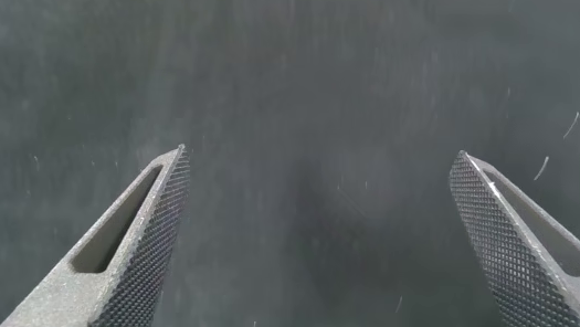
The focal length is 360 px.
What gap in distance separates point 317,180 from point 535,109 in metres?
0.161

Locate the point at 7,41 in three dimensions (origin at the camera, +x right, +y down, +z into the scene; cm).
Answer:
(-18.8, -8.1, 24.2)

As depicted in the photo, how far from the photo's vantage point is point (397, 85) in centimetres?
24.6

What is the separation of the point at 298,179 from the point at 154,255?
126 mm

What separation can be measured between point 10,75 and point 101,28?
6.4 centimetres

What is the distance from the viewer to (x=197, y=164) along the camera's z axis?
0.703ft

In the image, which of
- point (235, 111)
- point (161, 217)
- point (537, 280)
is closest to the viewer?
point (537, 280)

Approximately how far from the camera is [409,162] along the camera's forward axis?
22.3cm

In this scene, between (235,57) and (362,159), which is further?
(235,57)

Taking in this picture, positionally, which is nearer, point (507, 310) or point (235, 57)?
point (507, 310)

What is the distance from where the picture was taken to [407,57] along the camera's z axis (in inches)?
10.05

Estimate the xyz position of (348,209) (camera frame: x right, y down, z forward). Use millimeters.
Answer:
(34, 27, 208)

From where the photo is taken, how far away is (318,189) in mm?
213

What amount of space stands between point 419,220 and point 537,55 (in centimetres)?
16.3

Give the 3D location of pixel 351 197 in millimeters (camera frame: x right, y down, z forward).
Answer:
(37, 20, 212)

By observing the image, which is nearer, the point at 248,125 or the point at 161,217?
the point at 161,217

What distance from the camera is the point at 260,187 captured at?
21.1cm

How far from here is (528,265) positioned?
0.084 meters

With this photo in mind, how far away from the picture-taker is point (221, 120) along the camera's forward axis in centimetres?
22.7

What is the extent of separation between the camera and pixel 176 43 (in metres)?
0.249

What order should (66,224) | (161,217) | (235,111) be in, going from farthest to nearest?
1. (235,111)
2. (66,224)
3. (161,217)

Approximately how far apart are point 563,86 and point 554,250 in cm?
22.4

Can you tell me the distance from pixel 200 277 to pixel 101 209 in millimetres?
68
